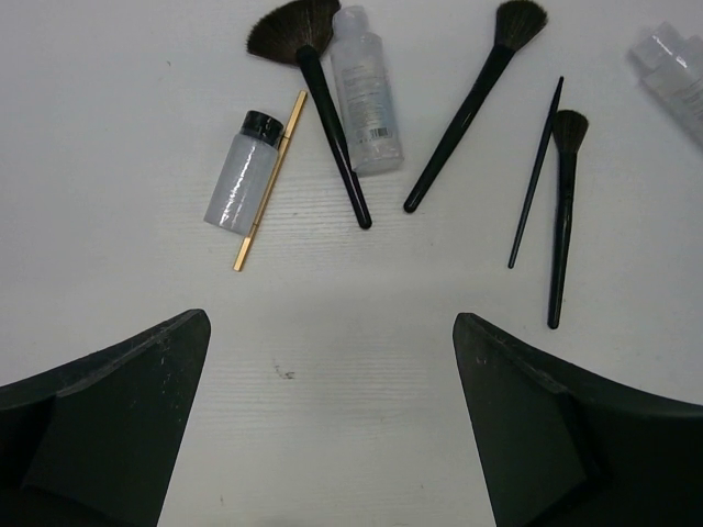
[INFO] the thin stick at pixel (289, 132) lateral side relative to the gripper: Left
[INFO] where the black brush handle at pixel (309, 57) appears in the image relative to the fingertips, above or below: Above
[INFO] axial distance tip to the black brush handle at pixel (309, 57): 26 centimeters
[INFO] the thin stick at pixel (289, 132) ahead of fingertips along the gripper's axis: 22 centimeters
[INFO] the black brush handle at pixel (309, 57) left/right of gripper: Left
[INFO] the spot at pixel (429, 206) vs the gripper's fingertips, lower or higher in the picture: Higher
